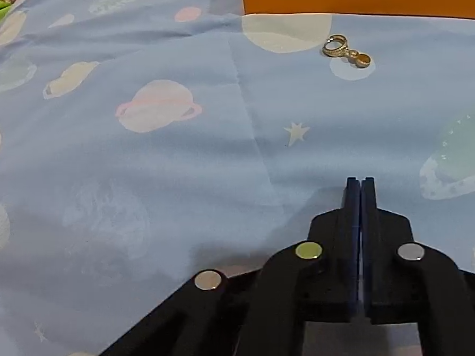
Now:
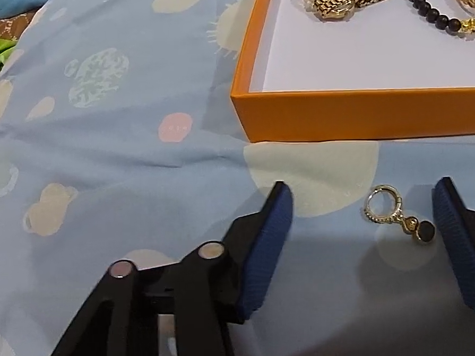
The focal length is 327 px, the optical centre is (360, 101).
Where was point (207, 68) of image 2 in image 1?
out of view
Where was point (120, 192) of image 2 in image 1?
[142, 53]
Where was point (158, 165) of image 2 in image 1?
[174, 34]
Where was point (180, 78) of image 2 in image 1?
out of view
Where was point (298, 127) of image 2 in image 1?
[280, 1]
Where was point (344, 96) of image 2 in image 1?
out of view
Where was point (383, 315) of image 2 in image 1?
[338, 105]
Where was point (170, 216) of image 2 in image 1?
[183, 60]
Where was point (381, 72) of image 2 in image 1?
out of view
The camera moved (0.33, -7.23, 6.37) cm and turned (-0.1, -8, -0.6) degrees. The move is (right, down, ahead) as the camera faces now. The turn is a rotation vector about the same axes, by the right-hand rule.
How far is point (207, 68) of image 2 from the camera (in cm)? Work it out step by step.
In image 1: out of view, so can't triangulate
Depth ≈ 16.6 cm
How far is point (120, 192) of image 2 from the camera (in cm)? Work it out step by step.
In image 1: (142, 53)
Lens distortion: too large to triangulate
Depth ≈ 11.6 cm
